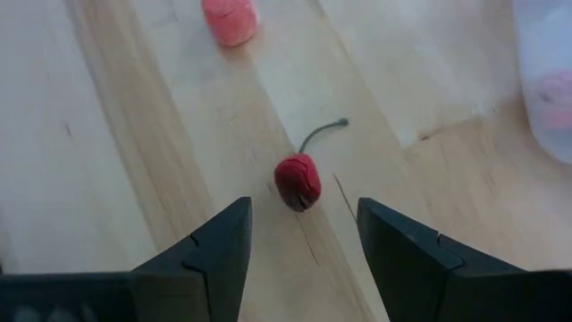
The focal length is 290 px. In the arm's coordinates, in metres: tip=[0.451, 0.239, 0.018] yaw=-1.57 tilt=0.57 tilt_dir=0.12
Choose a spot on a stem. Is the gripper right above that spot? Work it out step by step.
Stem: pixel (342, 122)
Where the gripper would land: (312, 213)
Gap right in the picture ≈ 0.015 m
Gap up in the picture ≈ 0.042 m
Picture right, in the arm's axes = (cos(yaw), sin(yaw)) = (cos(-1.57), sin(-1.57)) = (0.001, -1.000)
Picture up, in the arm's axes = (-sin(yaw), cos(yaw)) = (1.000, 0.001)
Move = gap right × picture right + gap up × picture up = 0.015 × (0.001, -1.000) + 0.042 × (1.000, 0.001) = (0.042, -0.015) m
New position = tip + move = (0.451, 0.239) + (0.042, -0.015) = (0.493, 0.224) m
Distance to move = √(0.042² + (-0.015)²) = 0.045 m
Lined up (within 0.02 m)? 0.045 ≥ 0.02, so no
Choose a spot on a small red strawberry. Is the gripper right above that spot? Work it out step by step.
Small red strawberry: pixel (297, 179)
Where the gripper would land: (312, 213)
Gap right in the picture ≈ -0.006 m
Gap up in the picture ≈ 0.013 m
Picture right, in the arm's axes = (cos(yaw), sin(yaw)) = (cos(-1.57), sin(-1.57)) = (0.001, -1.000)
Picture up, in the arm's axes = (-sin(yaw), cos(yaw)) = (1.000, 0.001)
Move = gap right × picture right + gap up × picture up = -0.006 × (0.001, -1.000) + 0.013 × (1.000, 0.001) = (0.013, 0.006) m
New position = tip + move = (0.451, 0.239) + (0.013, 0.006) = (0.464, 0.245) m
Distance to move = √(0.013² + 0.006²) = 0.014 m
Lined up (within 0.02 m)? 0.014 < 0.02, so yes
